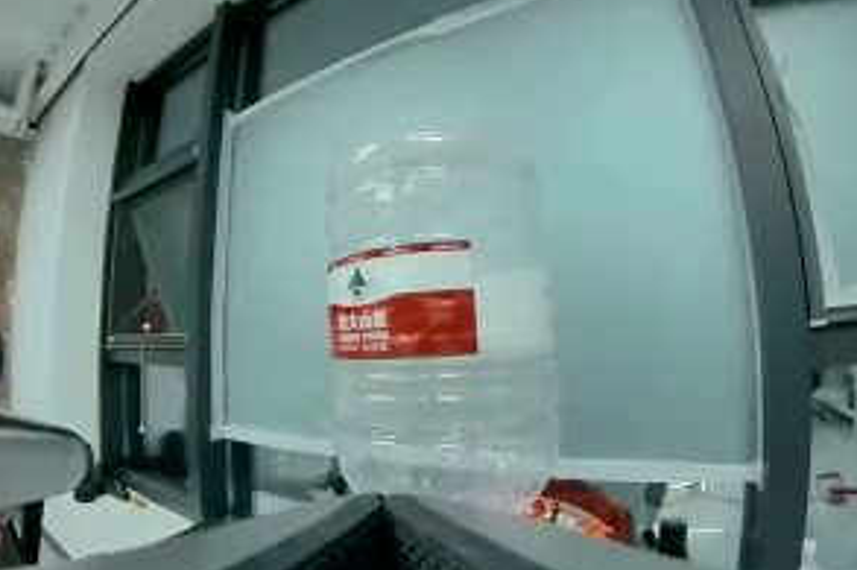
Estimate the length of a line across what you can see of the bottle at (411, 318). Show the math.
Actual span ≈ 20.5 cm
Endpoints: (332, 320), (548, 315)
Apparent span = √((548 - 332)² + (320 - 315)²) = 216 px
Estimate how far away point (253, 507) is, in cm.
152.1
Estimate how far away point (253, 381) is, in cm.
143.3
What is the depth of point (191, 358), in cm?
148.7
